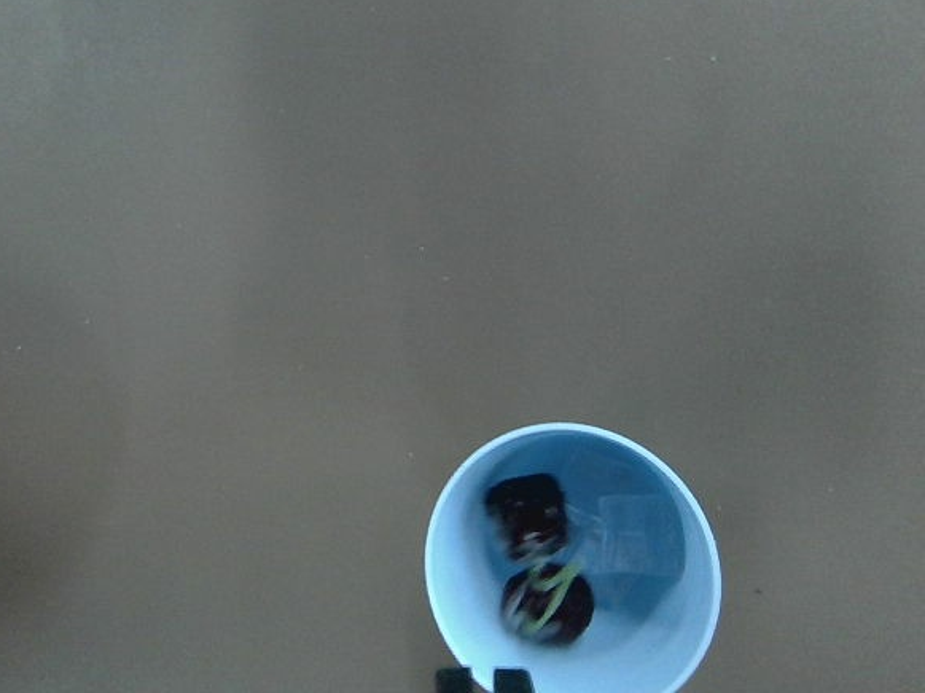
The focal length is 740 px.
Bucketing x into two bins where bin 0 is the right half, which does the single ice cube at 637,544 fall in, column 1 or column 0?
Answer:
column 0
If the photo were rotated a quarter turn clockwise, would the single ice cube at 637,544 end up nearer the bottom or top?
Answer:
bottom
